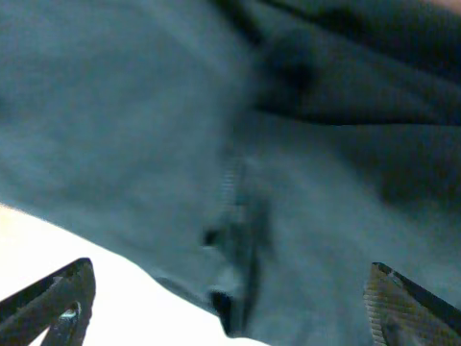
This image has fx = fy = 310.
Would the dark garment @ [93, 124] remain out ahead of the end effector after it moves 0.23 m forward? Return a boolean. False
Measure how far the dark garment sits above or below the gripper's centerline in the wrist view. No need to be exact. Up: 0.02 m
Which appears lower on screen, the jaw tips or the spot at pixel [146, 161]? The jaw tips
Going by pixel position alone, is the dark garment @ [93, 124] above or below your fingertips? Above
